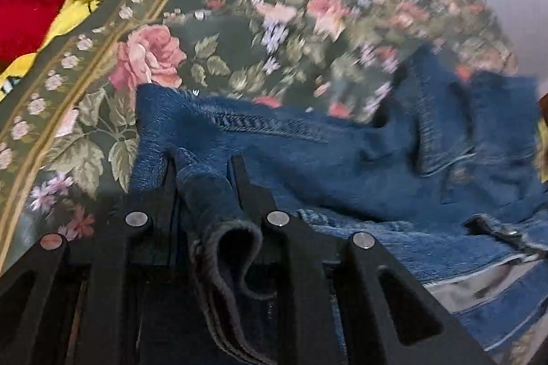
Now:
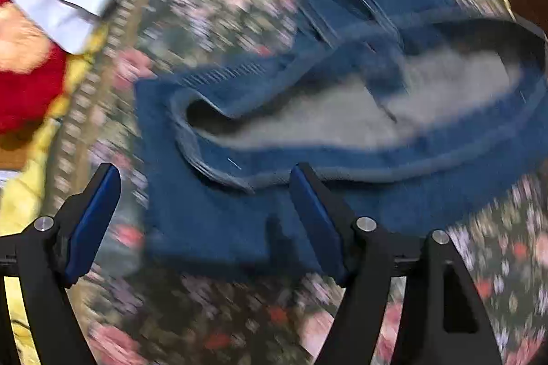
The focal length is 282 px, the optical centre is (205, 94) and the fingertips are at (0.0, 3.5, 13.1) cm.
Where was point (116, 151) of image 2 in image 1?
[78, 198]
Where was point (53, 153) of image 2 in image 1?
out of view
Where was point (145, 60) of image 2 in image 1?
[172, 49]
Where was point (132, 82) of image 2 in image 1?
[138, 80]
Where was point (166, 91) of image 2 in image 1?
[184, 128]
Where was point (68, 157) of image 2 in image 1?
out of view
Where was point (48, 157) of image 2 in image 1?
out of view
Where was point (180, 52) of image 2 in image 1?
[228, 58]
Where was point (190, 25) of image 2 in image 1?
[255, 23]
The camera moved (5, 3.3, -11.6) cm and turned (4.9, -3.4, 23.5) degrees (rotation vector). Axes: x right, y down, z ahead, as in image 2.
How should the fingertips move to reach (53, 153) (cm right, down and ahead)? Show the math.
Match in image 1: out of view, so can't triangulate
Depth: about 24.1 cm
Right of the camera: about -14.8 cm
Down from the camera: about 5.7 cm
Offset = (right, down, depth) - fingertips = (-14.8, 5.7, 24.1) - (0.0, 3.5, 13.1) = (-14.8, 2.2, 11.0) cm
Between the fingers? no
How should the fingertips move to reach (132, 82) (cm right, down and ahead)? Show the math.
Match in image 1: (138, 80)
Lens distortion: small
Corrected for the turn = (138, 80) rotated by (-4.9, 3.4, -23.5) degrees = (160, 128)
Disparity in y = 128 - 82 = 46 px
Pixels from centre = 128 - 94 = 34 px
Depth = (focal length * move down - pixels from centre * move ahead) / disparity = (282 * 3.3 - 34 * (-11.6)) / 46 = (930.6 - (-394.4)) / 46 = 1325 / 46 = 28.8 cm
Right of the camera: about -7.7 cm
Down from the camera: about -1.2 cm
Offset = (right, down, depth) - fingertips = (-7.7, -1.2, 28.8) - (0.0, 3.5, 13.1) = (-7.7, -4.7, 15.7) cm
Between the fingers? no
